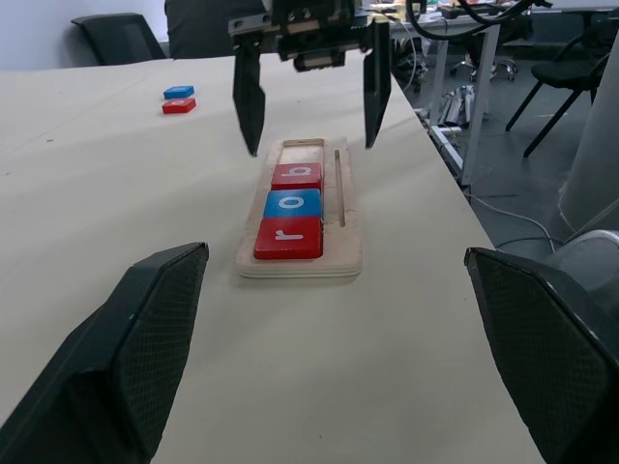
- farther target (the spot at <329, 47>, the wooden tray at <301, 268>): the spot at <329, 47>
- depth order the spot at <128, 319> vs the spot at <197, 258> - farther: the spot at <197, 258>
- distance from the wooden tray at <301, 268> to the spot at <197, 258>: 0.078 m
